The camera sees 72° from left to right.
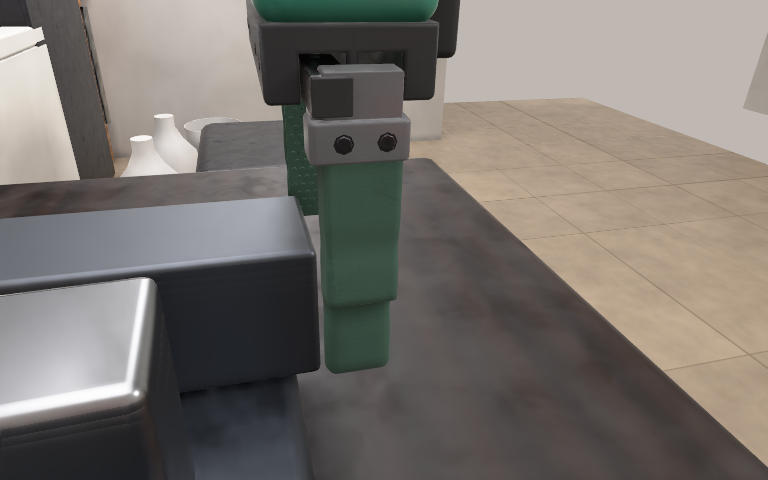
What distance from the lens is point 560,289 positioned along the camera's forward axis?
13.87 inches

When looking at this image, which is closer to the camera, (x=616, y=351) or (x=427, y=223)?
(x=616, y=351)

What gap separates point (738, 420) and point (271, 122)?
4.891 ft

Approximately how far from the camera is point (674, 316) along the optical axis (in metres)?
1.665

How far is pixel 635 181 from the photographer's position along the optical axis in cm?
276.1

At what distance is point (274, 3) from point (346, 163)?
0.041m

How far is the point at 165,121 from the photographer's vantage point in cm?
233.4

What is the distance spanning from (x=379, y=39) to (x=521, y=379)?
198mm

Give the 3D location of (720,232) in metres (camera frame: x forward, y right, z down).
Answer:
(2.227, 1.414, -0.032)

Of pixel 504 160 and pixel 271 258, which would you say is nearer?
pixel 271 258

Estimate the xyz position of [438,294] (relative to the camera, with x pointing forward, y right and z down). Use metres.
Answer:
(0.343, 0.035, 0.035)

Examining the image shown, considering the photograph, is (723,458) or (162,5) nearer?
(723,458)

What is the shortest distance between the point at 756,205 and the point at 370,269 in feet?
9.667

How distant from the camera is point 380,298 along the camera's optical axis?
6.13 inches

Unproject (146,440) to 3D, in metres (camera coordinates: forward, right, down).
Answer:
(0.112, -0.050, 0.042)

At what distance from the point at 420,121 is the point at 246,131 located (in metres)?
1.885

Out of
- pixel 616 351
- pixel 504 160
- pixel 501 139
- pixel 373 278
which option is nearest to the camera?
pixel 373 278

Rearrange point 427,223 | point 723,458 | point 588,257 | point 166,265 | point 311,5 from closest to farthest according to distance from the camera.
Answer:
1. point 311,5
2. point 166,265
3. point 723,458
4. point 427,223
5. point 588,257

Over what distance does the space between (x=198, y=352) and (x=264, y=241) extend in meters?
0.051

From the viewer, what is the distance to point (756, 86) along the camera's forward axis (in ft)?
13.987

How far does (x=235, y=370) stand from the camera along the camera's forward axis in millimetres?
217

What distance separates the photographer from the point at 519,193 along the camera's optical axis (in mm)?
2571

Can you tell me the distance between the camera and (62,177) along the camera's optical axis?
1869 millimetres
